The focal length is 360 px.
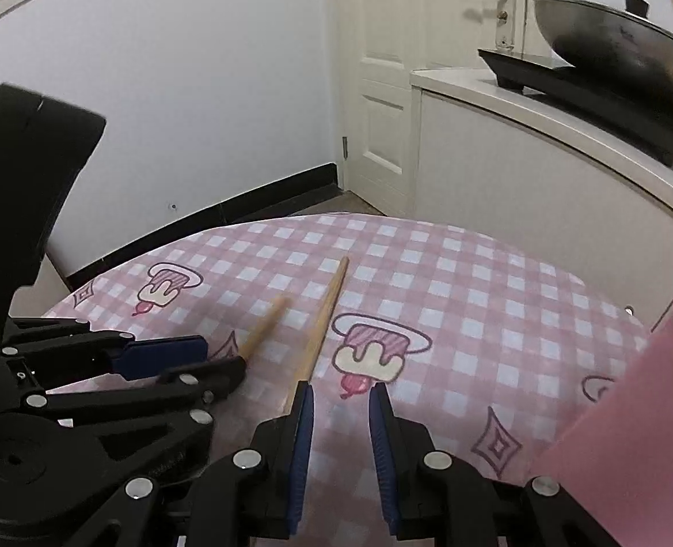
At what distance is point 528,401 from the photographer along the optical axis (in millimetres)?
148

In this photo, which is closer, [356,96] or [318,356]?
[318,356]

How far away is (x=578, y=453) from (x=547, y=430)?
59 mm

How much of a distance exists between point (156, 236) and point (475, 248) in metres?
1.488

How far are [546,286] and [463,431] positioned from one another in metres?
0.121

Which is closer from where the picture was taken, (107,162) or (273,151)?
(107,162)

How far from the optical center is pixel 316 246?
0.816 feet

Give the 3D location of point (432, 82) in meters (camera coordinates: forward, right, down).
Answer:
(0.393, 0.119, -0.243)

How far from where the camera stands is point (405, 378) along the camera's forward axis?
0.166 metres

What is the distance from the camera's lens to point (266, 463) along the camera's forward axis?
0.072m

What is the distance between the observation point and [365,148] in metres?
1.458

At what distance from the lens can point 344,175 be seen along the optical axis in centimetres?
169.6

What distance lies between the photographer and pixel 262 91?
4.347ft

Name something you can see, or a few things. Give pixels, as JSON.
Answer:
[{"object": "pink cup", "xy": [668, 441]}, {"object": "wok", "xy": [611, 49]}]

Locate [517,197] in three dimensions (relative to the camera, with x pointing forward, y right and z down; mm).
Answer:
(359, 202, -88)

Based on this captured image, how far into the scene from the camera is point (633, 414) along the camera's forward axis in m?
0.060

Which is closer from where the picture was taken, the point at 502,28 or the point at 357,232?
the point at 357,232

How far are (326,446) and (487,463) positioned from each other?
7.2 cm
